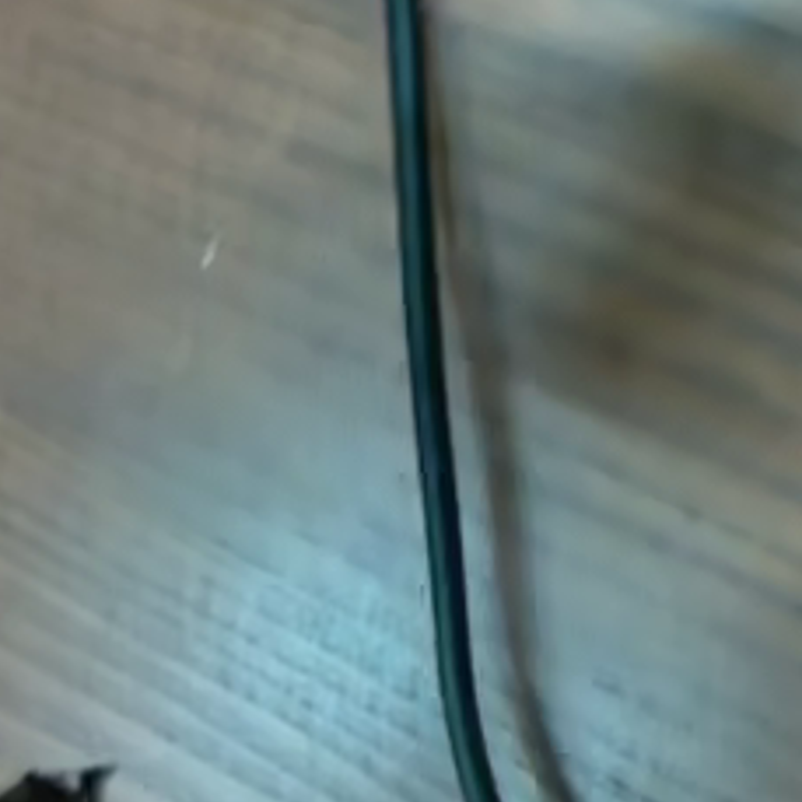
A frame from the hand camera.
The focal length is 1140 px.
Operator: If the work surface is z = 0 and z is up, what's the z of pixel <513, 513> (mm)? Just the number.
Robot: 0
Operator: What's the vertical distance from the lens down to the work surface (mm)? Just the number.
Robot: 146
